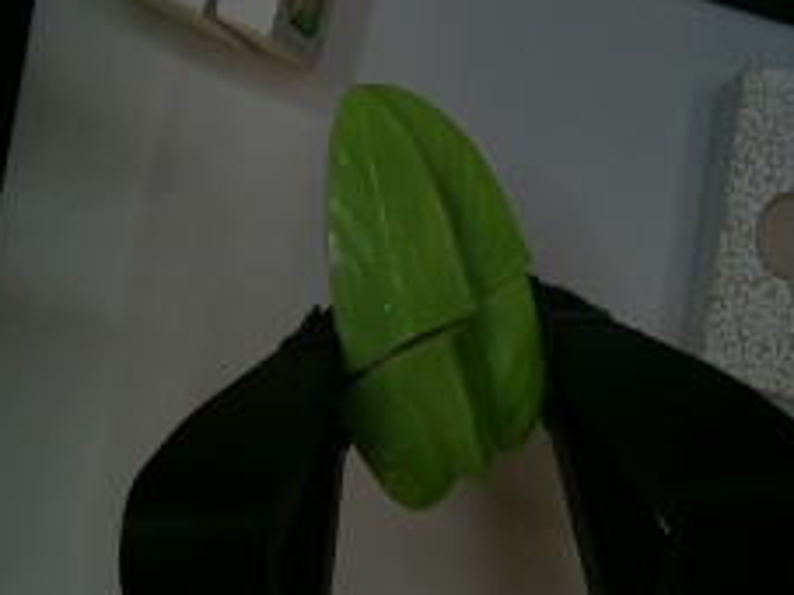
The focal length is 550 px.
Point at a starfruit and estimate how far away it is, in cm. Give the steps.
Location: (421, 274)
Edges: (334, 303), (526, 281)
Span in pixels = sqrt((526 - 334)**2 + (303 - 281)**2) = 193 px
Real span ~ 4.0 cm
Distance from the camera = focal length * real span / span in pixels = 550 * 4.0 / 193 = 11.4 cm
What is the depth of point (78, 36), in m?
0.237
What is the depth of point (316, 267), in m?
0.212
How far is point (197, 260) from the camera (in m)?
0.224
